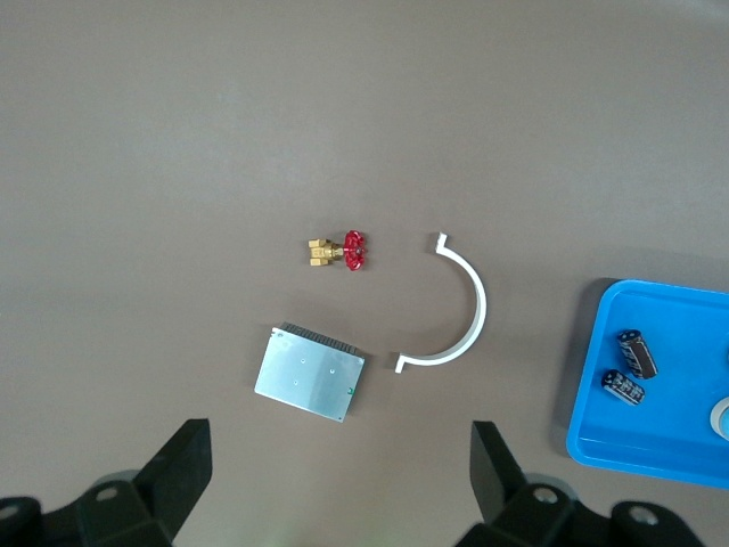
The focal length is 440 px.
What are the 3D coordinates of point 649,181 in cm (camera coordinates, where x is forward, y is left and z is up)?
(56.6, -36.4, 12.5)

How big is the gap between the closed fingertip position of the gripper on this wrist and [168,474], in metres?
0.06

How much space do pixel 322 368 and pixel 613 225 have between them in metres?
0.43

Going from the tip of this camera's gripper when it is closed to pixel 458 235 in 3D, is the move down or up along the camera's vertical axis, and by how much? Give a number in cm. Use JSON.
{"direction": "up", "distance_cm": 12.0}

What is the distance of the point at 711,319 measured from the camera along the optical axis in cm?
58.7

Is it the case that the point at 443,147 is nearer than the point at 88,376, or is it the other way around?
the point at 443,147

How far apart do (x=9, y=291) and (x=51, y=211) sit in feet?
0.46

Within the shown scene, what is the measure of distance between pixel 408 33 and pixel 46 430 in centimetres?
78.2

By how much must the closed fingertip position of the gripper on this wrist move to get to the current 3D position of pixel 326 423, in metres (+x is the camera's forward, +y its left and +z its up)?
(0.483, 0.051, -0.151)

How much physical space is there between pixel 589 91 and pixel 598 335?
0.31 m

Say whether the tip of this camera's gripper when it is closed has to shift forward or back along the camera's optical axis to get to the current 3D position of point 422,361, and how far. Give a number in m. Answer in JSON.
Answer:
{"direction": "forward", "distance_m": 0.435}

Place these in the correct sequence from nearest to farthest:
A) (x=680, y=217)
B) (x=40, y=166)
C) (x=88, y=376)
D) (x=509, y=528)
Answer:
(x=509, y=528), (x=680, y=217), (x=40, y=166), (x=88, y=376)

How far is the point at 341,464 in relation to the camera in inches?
25.86

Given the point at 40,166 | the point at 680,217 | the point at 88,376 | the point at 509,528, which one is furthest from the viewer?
the point at 88,376

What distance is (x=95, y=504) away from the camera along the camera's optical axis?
0.10 meters

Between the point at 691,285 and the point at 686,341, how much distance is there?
7.7 cm

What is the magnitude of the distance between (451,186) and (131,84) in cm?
44.8

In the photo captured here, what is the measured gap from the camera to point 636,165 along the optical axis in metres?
0.56

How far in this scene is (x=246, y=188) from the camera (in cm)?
59.9

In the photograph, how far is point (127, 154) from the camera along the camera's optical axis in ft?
1.97

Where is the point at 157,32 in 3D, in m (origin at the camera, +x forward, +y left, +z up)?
(0.573, 0.276, 0.322)

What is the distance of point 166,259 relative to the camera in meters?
0.62

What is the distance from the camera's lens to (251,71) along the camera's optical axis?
0.57 m

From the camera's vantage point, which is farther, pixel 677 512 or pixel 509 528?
pixel 677 512

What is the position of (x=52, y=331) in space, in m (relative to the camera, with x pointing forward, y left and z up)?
(0.649, 0.468, -0.078)

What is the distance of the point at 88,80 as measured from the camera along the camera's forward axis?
0.59 meters

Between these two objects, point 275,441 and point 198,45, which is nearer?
point 198,45
